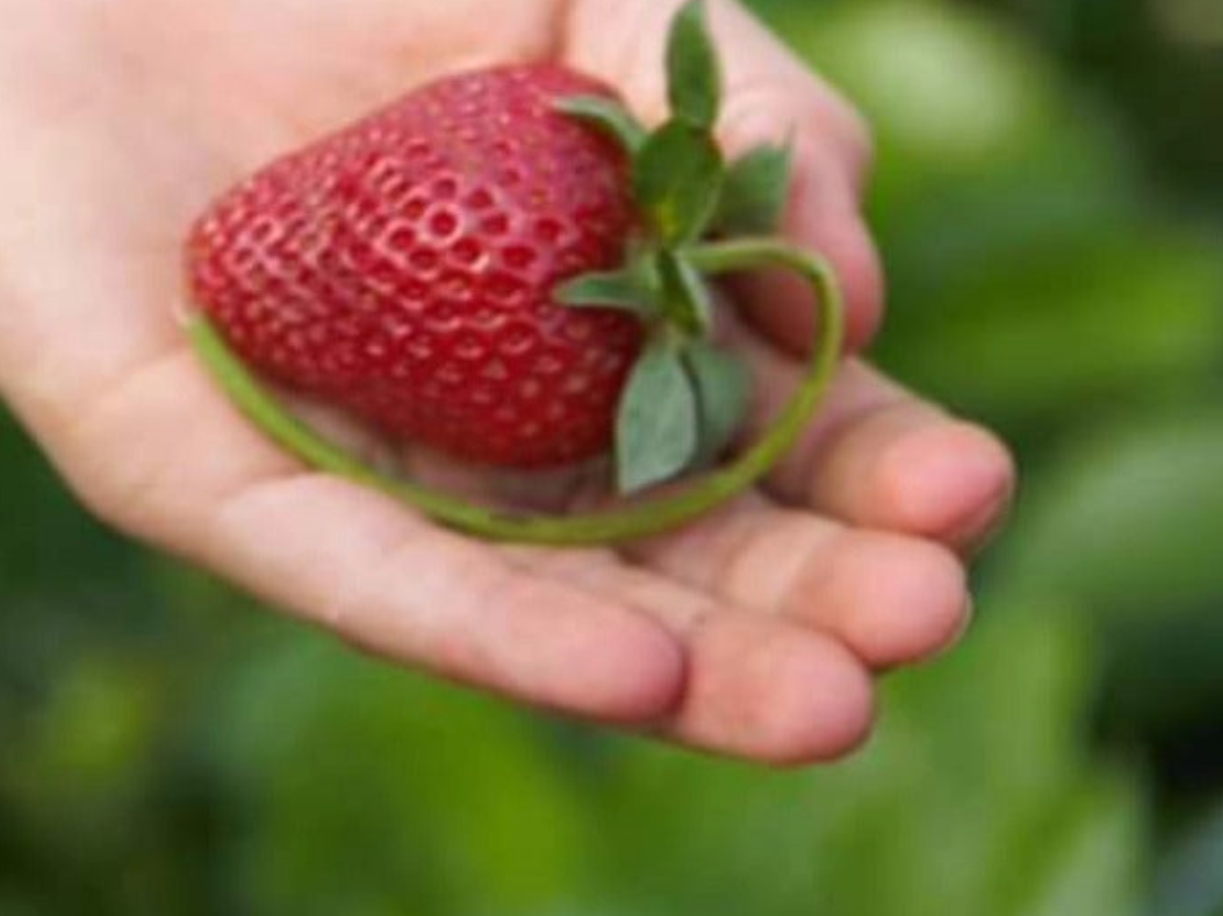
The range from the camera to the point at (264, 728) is 80.2cm.
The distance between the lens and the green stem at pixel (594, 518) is 60.8cm.
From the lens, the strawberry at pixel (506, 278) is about 60.2cm away.
